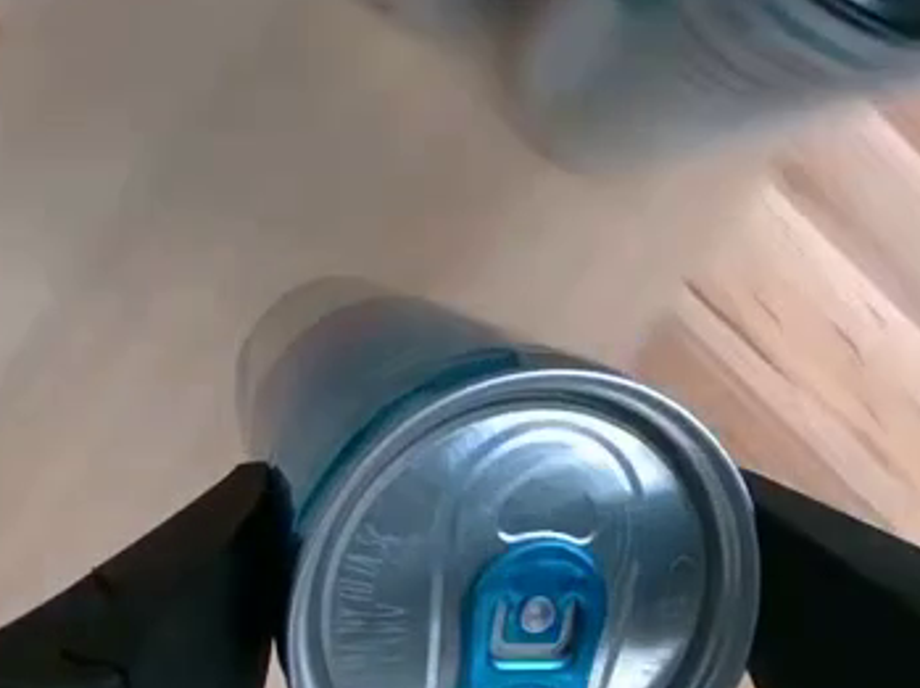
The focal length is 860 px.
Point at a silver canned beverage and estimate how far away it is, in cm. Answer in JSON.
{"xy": [515, 644], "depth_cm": 9.1}
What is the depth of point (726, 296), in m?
0.300
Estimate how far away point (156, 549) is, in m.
0.079
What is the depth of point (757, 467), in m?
0.308
